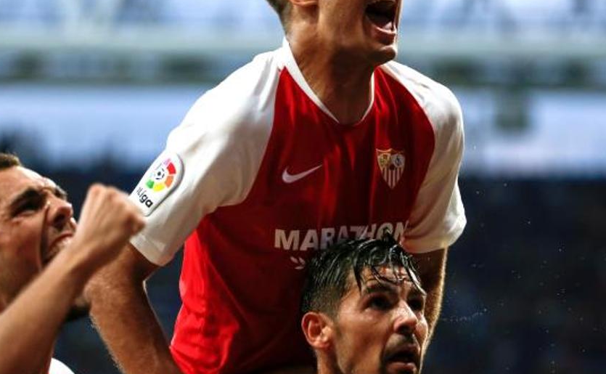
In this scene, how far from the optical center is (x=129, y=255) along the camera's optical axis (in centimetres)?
430

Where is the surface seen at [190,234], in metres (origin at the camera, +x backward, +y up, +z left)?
(-4.42, -0.15, 0.35)

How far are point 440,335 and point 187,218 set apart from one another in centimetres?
1437

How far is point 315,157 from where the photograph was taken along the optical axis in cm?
439

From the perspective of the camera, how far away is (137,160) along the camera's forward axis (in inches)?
838

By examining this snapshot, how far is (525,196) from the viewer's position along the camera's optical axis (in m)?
21.2

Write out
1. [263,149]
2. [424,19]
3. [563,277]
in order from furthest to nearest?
[563,277]
[424,19]
[263,149]

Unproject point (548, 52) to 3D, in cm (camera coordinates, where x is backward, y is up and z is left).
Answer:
(-1627, 151, -276)

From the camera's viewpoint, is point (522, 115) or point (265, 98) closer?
point (265, 98)

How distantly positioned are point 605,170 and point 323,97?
1795 centimetres

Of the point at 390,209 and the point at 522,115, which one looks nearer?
the point at 390,209

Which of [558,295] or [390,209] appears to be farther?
[558,295]

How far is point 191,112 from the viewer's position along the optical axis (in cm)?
435

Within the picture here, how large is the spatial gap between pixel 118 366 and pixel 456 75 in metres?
13.7

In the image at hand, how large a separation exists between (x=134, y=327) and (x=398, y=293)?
2.63 feet

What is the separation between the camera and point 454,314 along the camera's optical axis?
57.2 ft

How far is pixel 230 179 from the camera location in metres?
4.27

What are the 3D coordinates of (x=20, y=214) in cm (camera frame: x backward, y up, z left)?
(-409, -8, 81)

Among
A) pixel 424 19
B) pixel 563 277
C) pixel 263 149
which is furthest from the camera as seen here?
pixel 563 277

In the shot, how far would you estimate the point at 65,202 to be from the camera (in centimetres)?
417

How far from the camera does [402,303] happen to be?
436 cm

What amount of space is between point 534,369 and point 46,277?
14.9 metres

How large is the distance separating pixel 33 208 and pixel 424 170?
50.6 inches
